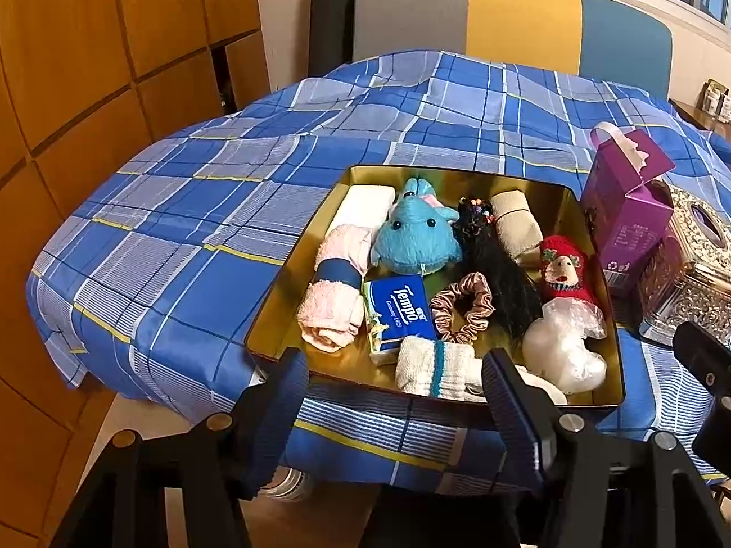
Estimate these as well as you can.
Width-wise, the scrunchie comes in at 0.05 meters.
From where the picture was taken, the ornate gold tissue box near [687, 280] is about 0.21 meters away.
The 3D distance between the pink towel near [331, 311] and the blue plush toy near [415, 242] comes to 0.09 meters.
